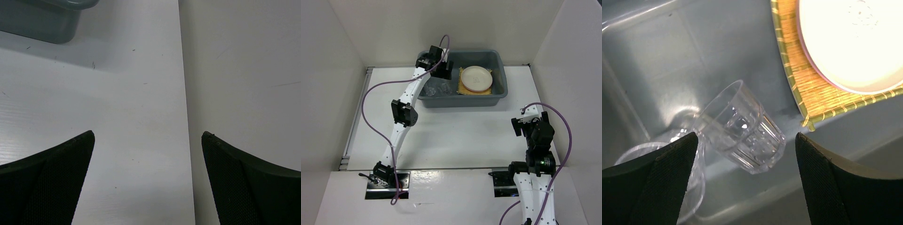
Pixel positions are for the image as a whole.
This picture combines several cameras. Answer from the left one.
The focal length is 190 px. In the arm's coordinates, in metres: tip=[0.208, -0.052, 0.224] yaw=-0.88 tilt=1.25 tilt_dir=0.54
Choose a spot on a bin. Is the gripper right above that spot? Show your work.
Bin: pixel (43, 19)
Going straight down, the gripper lands at: (100, 158)
Offset right in the image ≈ -0.125 m
Offset up in the image ≈ 0.202 m
Image right, in the arm's axes = (cos(yaw), sin(yaw)) = (cos(-0.88), sin(-0.88)) = (0.637, -0.771)
Image up, in the arm's axes = (-sin(yaw), cos(yaw)) = (0.771, 0.637)
Move = offset right × image right + offset up × image up = -0.125 × (0.637, -0.771) + 0.202 × (0.771, 0.637) = (0.076, 0.225) m
Target = tip + move = (0.208, -0.052) + (0.076, 0.225) = (0.284, 0.173) m
Length of the move = √(0.076² + 0.225²) = 0.237 m
Lined up (within 0.02 m)? 0.237 ≥ 0.02, so no
